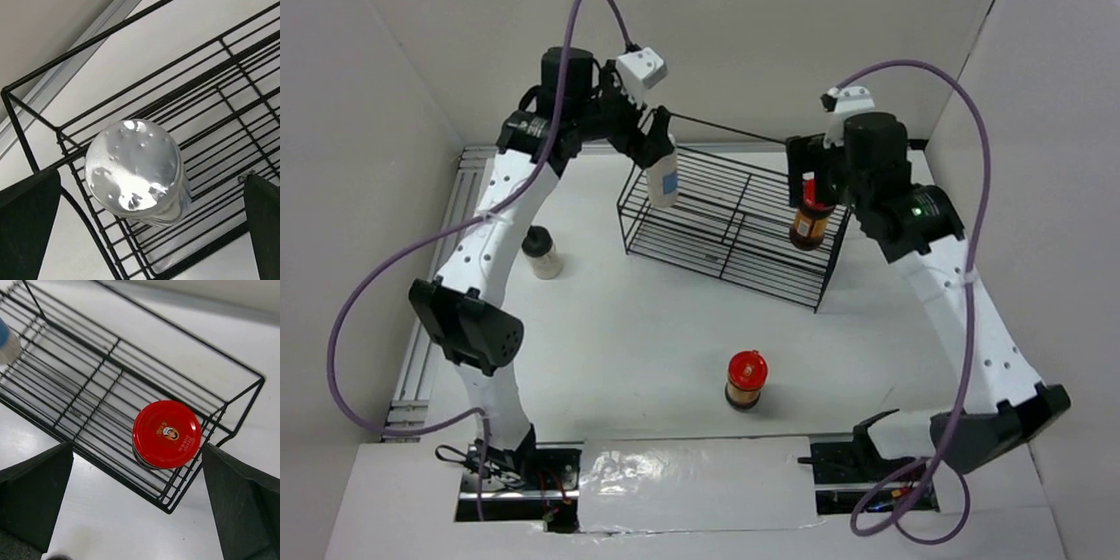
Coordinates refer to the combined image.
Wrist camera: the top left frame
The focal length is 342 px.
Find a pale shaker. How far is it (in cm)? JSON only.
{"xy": [138, 173], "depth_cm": 20.1}
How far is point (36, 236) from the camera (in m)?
0.124
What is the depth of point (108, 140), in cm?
20.9
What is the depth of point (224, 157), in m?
0.487
